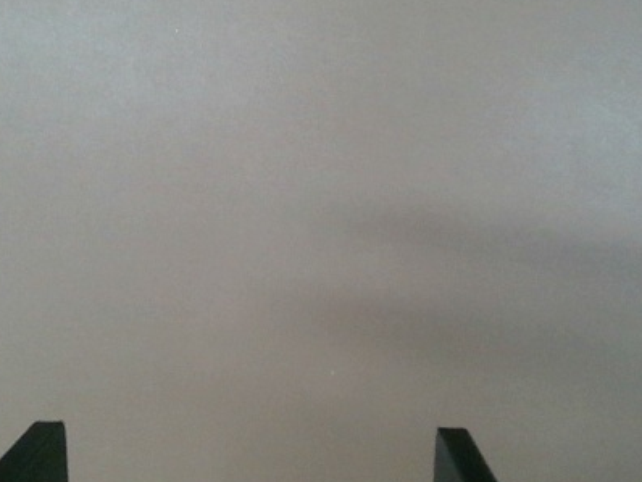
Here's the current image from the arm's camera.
The point at (233,4) sits 54 cm from the camera.
The distance separating the point at (233,4) and the point at (628,170) is roughly 39 cm.
Measured in 3D, the distance from the point at (376,365) to the point at (299,76) is 28 cm.
From the lens, the point at (570,213) is about 59 cm away.
The distance of the point at (576,336) from the point at (375,386) is about 20 cm.
